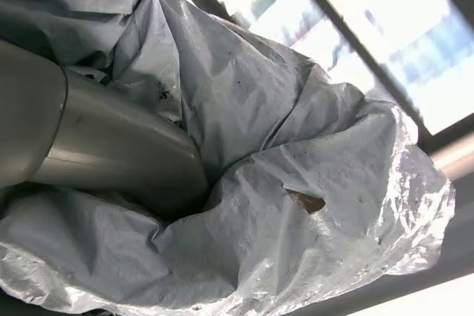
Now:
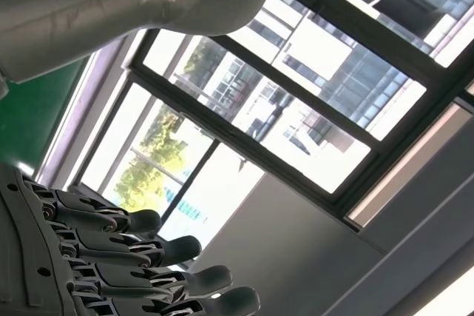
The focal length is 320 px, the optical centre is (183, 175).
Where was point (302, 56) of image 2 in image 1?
[382, 13]
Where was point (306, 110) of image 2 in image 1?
[365, 77]
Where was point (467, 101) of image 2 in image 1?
out of view
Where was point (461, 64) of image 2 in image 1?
out of view
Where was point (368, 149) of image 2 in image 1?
[417, 136]
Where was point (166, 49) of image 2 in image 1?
out of view
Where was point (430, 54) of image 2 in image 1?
out of view
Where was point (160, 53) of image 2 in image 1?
out of view
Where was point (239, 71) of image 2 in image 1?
[305, 14]
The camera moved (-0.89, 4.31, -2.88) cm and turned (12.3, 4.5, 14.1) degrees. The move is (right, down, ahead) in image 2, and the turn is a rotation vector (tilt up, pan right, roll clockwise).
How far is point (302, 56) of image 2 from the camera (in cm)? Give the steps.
In image 1: (382, 13)
Lens distortion: small
With the camera's turn undone = (382, 13) rotated by (-12.3, -4.5, -14.1) degrees = (302, 62)
Shift in y = 62 - 56 = 6 px, too small to triangulate
Depth by eye ≈ 249.4 cm
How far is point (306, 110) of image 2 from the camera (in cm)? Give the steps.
In image 1: (365, 77)
Lens distortion: small
With the camera's turn undone = (365, 77) rotated by (-12.3, -4.5, -14.1) degrees = (307, 116)
Shift in y = 116 - 110 = 6 px, too small to triangulate
Depth by eye ≈ 253.7 cm
